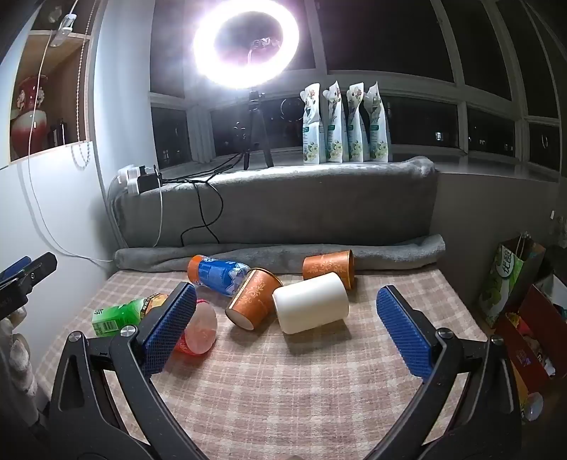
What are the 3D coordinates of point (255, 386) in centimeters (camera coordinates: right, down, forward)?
(-3.6, 19.9, 21.0)

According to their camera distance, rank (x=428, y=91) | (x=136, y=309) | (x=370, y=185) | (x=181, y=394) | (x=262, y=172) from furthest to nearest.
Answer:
1. (x=428, y=91)
2. (x=262, y=172)
3. (x=370, y=185)
4. (x=136, y=309)
5. (x=181, y=394)

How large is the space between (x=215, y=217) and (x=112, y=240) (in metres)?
0.403

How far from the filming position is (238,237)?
0.472 meters

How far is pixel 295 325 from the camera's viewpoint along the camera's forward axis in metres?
0.267

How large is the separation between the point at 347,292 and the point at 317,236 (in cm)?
13.5

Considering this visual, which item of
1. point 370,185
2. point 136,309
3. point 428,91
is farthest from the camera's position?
point 428,91

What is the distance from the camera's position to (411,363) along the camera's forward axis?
0.204ft

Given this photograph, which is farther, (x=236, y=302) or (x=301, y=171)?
(x=301, y=171)

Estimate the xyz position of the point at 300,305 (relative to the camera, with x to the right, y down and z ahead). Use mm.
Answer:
(20, 106, 269)

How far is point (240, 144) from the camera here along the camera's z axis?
3.894 ft

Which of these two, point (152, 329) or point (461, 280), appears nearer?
point (152, 329)

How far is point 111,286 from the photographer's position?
1.356 feet

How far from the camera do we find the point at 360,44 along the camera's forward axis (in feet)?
2.784

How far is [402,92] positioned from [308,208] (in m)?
1.039

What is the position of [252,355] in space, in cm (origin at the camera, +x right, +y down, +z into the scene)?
(-4.5, 18.2, 26.0)

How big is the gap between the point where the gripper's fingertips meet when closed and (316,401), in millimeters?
176

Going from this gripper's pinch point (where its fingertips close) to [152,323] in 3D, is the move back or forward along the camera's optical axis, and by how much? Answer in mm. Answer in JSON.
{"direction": "back", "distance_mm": 58}

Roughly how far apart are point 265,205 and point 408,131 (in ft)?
3.451

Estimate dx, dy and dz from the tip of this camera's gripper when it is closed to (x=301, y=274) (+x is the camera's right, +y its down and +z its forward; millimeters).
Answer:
(31, 64, 296)

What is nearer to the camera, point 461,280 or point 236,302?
point 236,302

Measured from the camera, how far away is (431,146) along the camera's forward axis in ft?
3.316

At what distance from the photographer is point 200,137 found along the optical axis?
1.096 meters

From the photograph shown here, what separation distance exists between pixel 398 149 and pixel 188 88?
122.1 centimetres

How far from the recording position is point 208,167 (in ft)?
3.489

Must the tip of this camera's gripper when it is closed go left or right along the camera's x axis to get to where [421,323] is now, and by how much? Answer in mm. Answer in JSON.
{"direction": "right", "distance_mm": 53}

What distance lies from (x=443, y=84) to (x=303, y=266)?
135.7 centimetres
